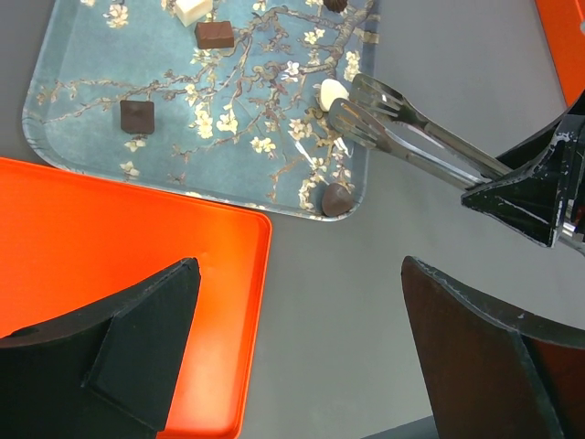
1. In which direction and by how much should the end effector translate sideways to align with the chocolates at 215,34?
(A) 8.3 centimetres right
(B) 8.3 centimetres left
(B) 8.3 centimetres left
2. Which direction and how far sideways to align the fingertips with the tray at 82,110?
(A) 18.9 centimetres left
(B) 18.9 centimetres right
(A) 18.9 centimetres left
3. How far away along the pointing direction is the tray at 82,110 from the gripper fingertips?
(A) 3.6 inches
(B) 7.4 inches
(B) 7.4 inches
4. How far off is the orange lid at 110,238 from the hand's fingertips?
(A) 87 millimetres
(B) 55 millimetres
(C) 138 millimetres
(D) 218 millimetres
(D) 218 millimetres
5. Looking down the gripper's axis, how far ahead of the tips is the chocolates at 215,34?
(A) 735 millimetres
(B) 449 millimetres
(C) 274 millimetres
(C) 274 millimetres
